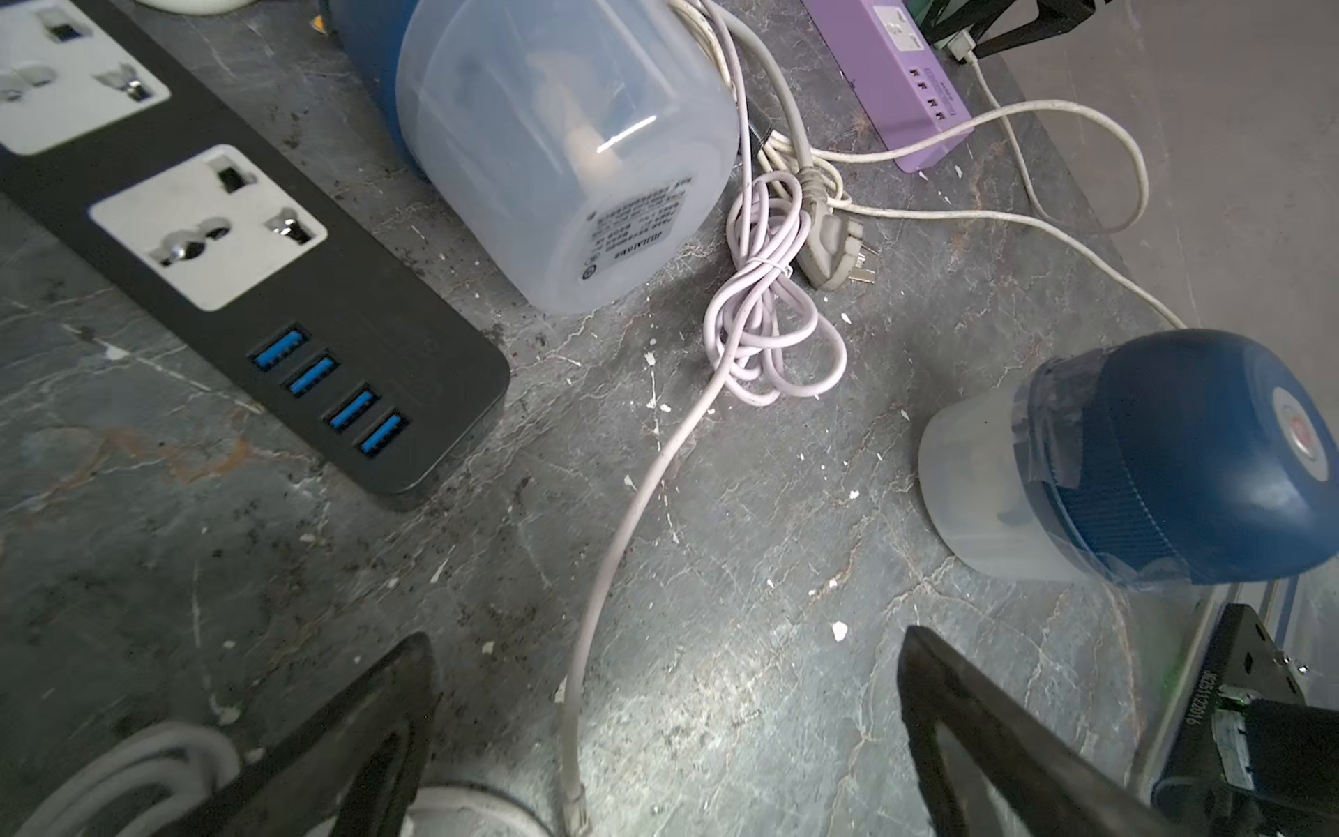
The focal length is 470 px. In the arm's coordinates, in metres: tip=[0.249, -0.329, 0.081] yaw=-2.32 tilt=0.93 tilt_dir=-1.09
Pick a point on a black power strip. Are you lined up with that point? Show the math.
Black power strip: pixel (272, 283)
Where the gripper would land, going straight down: (589, 645)
Offset right in the image ≈ -0.095 m
Offset up in the image ≈ 0.081 m
Image right, in the arm's axes = (cos(yaw), sin(yaw)) = (cos(-2.32), sin(-2.32)) = (-0.681, -0.732)
Image up, in the arm's axes = (-sin(yaw), cos(yaw)) = (0.732, -0.681)
Move = offset right × image right + offset up × image up = -0.095 × (-0.681, -0.732) + 0.081 × (0.732, -0.681) = (0.124, 0.014) m
New position = tip + move = (0.249, -0.329) + (0.124, 0.014) = (0.373, -0.315) m
Length of the move = √(0.124² + 0.014²) = 0.125 m
Lined up (within 0.02 m)? 0.125 ≥ 0.02, so no
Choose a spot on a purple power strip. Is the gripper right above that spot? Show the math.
Purple power strip: pixel (886, 56)
Where the gripper would land, going straight down: (589, 645)
Offset right in the image ≈ 0.167 m
Offset up in the image ≈ 0.314 m
Image right, in the arm's axes = (cos(yaw), sin(yaw)) = (cos(-2.32), sin(-2.32)) = (-0.681, -0.732)
Image up, in the arm's axes = (-sin(yaw), cos(yaw)) = (0.732, -0.681)
Move = offset right × image right + offset up × image up = 0.167 × (-0.681, -0.732) + 0.314 × (0.732, -0.681) = (0.116, -0.336) m
New position = tip + move = (0.249, -0.329) + (0.116, -0.336) = (0.365, -0.665) m
Length of the move = √(0.116² + (-0.336)²) = 0.355 m
Lined up (within 0.02 m)? 0.355 ≥ 0.02, so no
